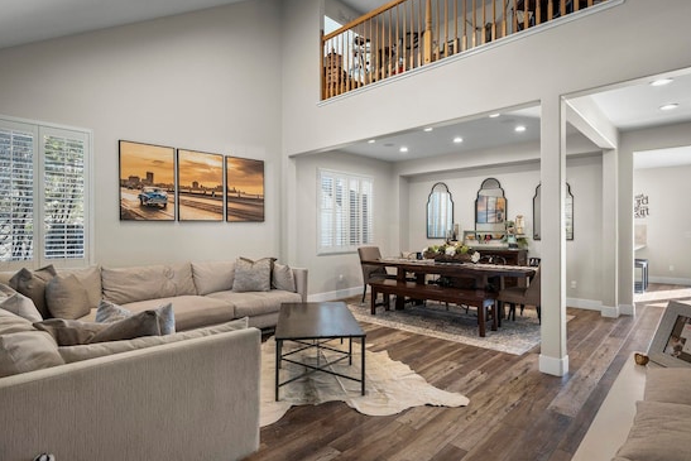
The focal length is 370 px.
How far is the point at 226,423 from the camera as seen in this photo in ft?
5.94

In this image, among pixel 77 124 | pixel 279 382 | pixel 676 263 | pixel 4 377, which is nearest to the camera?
pixel 4 377

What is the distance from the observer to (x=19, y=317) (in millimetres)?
1934

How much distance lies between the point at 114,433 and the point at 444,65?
3926 mm

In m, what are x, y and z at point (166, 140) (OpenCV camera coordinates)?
(-2.25, -1.13, 4.67)

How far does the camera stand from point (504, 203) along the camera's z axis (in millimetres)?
6632

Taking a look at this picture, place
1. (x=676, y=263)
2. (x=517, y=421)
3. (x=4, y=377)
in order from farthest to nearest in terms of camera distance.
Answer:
(x=676, y=263)
(x=517, y=421)
(x=4, y=377)

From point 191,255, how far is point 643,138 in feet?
21.1

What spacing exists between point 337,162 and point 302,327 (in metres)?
4.35

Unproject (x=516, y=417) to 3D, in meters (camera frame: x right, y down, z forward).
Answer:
(1.16, 1.27, 2.47)

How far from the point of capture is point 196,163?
16.1 feet

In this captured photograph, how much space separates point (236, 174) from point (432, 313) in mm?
3480

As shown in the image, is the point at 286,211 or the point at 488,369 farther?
the point at 286,211

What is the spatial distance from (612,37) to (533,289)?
2597mm

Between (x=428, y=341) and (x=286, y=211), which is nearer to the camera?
(x=428, y=341)

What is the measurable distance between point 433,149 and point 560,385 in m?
4.60

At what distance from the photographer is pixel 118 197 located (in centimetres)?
431

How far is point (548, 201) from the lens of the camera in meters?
3.14

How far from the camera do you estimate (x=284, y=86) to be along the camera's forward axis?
5.82 m

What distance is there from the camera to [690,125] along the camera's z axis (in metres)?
4.69

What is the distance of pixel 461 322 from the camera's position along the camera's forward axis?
4.85 m

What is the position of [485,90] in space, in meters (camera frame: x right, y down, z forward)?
(1.34, -1.34, 3.46)

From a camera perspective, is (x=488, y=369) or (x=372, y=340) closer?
(x=488, y=369)
